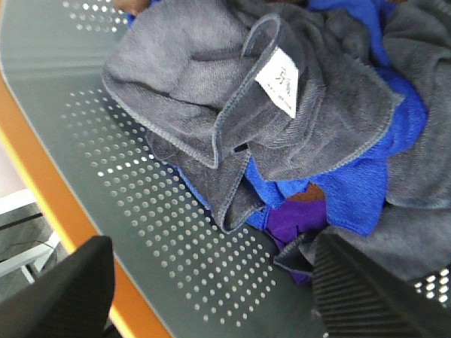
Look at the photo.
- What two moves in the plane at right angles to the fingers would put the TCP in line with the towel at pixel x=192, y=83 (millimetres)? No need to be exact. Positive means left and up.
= 12, 32
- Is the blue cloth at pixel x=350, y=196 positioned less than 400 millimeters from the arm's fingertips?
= yes
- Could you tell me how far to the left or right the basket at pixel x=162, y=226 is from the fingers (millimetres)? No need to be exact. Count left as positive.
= 41
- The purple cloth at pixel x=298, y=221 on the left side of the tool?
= no
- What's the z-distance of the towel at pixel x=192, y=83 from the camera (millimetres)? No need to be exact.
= 266
